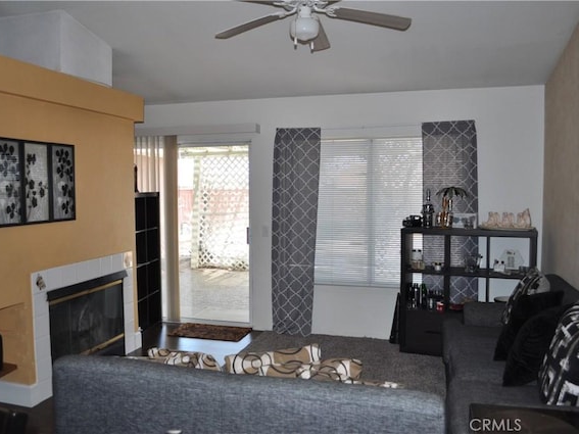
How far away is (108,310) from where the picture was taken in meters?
4.35

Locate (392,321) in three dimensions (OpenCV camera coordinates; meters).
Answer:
(1.07, 1.08, 5.26)

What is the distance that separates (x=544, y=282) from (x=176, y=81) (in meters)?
3.67

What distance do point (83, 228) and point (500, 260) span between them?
3.76 metres

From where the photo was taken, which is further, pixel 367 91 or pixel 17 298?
pixel 367 91

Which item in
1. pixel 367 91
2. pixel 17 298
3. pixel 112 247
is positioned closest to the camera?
pixel 17 298

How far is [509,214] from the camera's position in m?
4.71

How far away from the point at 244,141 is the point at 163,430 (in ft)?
13.1

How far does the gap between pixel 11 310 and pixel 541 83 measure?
4.83 metres

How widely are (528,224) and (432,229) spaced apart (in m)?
0.85

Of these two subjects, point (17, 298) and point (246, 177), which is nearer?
point (17, 298)

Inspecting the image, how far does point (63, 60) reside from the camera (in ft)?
11.6

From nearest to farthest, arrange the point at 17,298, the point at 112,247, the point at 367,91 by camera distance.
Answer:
the point at 17,298 < the point at 112,247 < the point at 367,91

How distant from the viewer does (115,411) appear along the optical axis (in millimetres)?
2039

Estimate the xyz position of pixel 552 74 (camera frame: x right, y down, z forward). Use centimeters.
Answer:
(227, -123, 437)

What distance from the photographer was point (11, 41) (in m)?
3.58

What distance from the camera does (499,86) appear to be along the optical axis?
15.8 feet

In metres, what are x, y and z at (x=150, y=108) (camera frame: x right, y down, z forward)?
(-1.61, -1.25, 5.83)

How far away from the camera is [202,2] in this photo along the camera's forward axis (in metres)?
3.37

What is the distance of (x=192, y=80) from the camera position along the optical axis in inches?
193

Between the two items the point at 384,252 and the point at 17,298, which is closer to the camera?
the point at 17,298

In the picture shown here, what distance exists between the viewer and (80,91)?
360 cm

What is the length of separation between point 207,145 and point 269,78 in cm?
130
